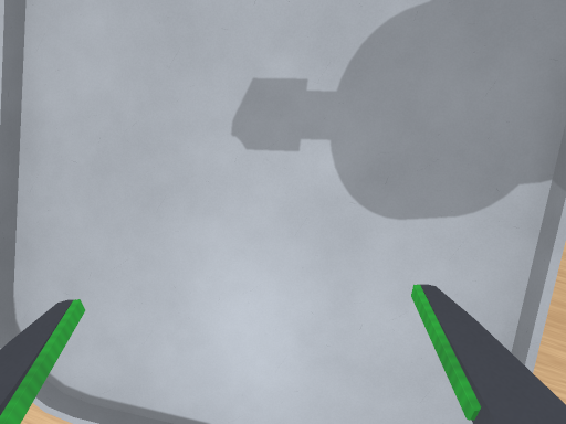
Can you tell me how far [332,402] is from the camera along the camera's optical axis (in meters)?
0.189

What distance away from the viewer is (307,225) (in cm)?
18.0

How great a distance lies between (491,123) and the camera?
0.163 meters

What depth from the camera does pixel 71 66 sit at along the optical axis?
7.42 inches

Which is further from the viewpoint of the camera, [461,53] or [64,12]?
[64,12]

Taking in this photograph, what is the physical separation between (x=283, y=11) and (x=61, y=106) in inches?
5.15

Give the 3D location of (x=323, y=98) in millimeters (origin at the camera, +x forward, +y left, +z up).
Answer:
(172, -20, 56)

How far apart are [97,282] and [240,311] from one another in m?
0.085

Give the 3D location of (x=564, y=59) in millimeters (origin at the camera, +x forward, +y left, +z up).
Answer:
(156, -126, 69)

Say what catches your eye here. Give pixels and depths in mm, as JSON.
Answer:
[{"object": "tray", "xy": [276, 199], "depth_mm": 181}]

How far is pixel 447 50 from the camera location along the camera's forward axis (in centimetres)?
16.2

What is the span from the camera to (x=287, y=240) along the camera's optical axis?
0.598ft

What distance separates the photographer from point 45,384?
210mm

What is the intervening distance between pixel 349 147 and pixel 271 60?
0.059 metres

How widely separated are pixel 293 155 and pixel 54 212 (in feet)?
0.463

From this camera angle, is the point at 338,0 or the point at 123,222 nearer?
the point at 338,0

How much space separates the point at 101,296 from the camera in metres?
0.201
